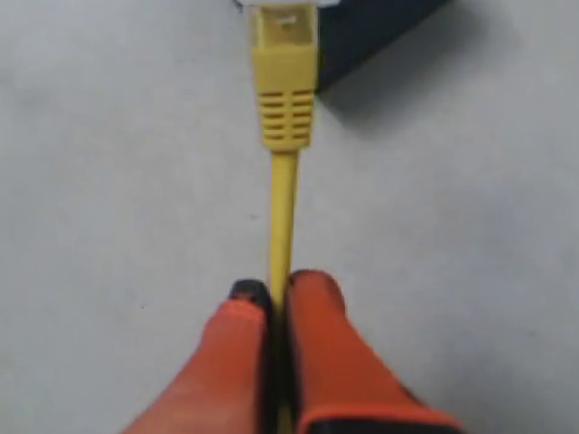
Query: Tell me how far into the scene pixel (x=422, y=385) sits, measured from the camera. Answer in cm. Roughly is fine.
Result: 19cm
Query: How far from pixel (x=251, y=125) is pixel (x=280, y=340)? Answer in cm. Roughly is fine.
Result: 9cm
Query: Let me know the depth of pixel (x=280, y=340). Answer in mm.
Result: 108mm
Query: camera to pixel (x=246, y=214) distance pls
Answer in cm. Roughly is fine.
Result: 19cm
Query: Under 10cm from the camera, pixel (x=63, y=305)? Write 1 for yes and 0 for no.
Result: 0
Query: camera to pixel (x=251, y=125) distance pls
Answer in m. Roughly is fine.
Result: 0.19m
